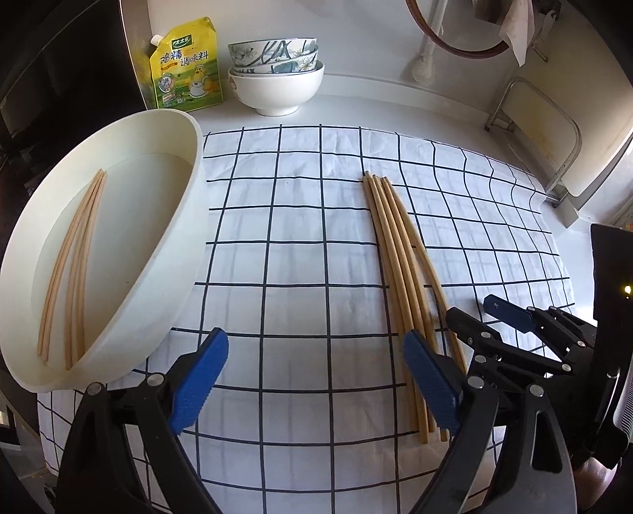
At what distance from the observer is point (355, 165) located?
0.248 metres

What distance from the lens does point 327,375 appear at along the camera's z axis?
0.152 metres

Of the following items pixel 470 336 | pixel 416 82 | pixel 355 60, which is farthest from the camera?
pixel 416 82

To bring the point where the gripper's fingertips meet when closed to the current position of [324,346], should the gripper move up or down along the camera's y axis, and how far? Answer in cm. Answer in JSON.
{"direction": "down", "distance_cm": 2.2}

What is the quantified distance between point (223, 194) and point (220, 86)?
0.831 feet

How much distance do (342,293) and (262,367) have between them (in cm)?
8.0

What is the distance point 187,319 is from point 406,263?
17.9 cm

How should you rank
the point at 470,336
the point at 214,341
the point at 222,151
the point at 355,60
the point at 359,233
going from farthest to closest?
the point at 355,60, the point at 222,151, the point at 359,233, the point at 470,336, the point at 214,341

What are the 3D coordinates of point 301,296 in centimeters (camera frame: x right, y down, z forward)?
(-1.1, 2.3, 17.7)

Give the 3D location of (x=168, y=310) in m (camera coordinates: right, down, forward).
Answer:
(-0.093, 0.029, 0.130)

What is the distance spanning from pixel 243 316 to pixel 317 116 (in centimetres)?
29.7

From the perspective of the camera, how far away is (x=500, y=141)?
1.119 feet

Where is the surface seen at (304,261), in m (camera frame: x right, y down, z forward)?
(-0.009, -0.002, 0.191)

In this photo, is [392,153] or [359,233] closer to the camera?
[359,233]

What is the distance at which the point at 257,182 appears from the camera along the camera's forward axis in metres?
0.229

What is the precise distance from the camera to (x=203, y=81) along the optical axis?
0.281m

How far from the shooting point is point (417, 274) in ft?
0.609

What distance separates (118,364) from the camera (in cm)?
9.4

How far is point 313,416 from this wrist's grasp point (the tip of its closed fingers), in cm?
6.6

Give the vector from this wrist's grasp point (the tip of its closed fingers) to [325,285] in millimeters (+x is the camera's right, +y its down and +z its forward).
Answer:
(7, -19, 52)

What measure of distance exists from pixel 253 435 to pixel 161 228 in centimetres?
17.3

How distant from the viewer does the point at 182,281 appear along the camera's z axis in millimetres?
138

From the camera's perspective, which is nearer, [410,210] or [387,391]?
[387,391]

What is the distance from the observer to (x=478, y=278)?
0.196 metres

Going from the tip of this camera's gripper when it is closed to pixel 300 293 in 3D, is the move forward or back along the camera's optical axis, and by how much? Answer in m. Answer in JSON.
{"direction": "forward", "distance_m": 0.048}

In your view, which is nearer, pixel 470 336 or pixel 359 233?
pixel 470 336
